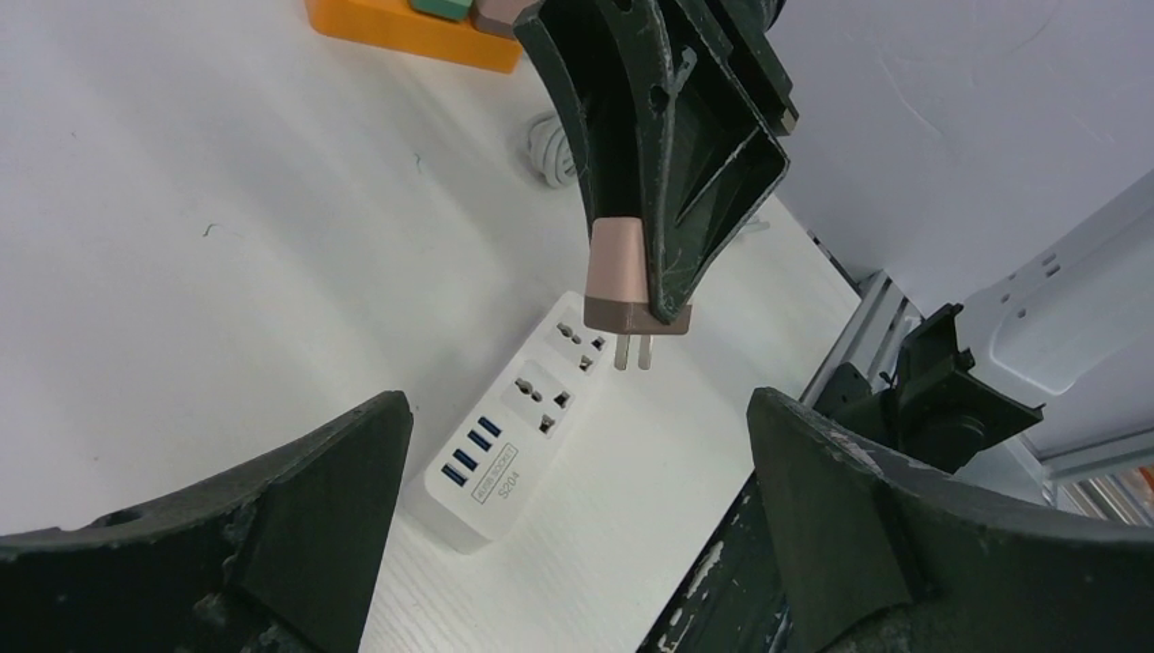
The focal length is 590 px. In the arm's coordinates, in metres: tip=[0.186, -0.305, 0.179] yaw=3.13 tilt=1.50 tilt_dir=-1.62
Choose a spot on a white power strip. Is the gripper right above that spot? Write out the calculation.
White power strip: pixel (467, 497)
Spot straight below the gripper: (393, 549)
Error right in the image ≈ 0.022 m
Error up in the image ≈ 0.018 m
Image right, in the arm's axes = (cos(yaw), sin(yaw)) = (cos(3.13), sin(3.13)) = (-1.000, 0.012)
Image up, in the arm's axes = (-sin(yaw), cos(yaw)) = (-0.012, -1.000)
Move = error right · image right + error up · image up = 0.022 · (-1.000, 0.012) + 0.018 · (-0.012, -1.000) = (-0.022, -0.018) m
Target = tip + move = (0.186, -0.305) + (-0.022, -0.018) = (0.164, -0.323) m
Distance to move = √((-0.022)² + (-0.018)²) = 0.028 m
Lined up (within 0.02 m)? 0.028 ≥ 0.02, so no
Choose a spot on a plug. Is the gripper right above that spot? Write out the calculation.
Plug: pixel (618, 313)
Spot straight below the gripper: (393, 549)
Error right in the image ≈ 0.036 m
Error up in the image ≈ 0.061 m
Image right, in the arm's axes = (cos(yaw), sin(yaw)) = (cos(3.13), sin(3.13)) = (-1.000, 0.012)
Image up, in the arm's axes = (-sin(yaw), cos(yaw)) = (-0.012, -1.000)
Move = error right · image right + error up · image up = 0.036 · (-1.000, 0.012) + 0.061 · (-0.012, -1.000) = (-0.037, -0.061) m
Target = tip + move = (0.186, -0.305) + (-0.037, -0.061) = (0.149, -0.366) m
Distance to move = √((-0.037)² + (-0.061)²) = 0.071 m
Lined up (within 0.02 m)? 0.071 ≥ 0.02, so no
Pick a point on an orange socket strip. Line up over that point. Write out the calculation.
Orange socket strip: pixel (422, 33)
Spot straight below the gripper: (393, 549)
Error right in the image ≈ -0.051 m, after correcting for the viewing angle (in raw pixels, the point is right of the landing spot)
Error up in the image ≈ 0.345 m
Image right, in the arm's axes = (cos(yaw), sin(yaw)) = (cos(3.13), sin(3.13)) = (-1.000, 0.012)
Image up, in the arm's axes = (-sin(yaw), cos(yaw)) = (-0.012, -1.000)
Move = error right · image right + error up · image up = -0.051 · (-1.000, 0.012) + 0.345 · (-0.012, -1.000) = (0.047, -0.346) m
Target = tip + move = (0.186, -0.305) + (0.047, -0.346) = (0.233, -0.651) m
Distance to move = √(0.047² + (-0.346)²) = 0.349 m
Lined up already (within 0.02 m)? 0.349 ≥ 0.02, so no
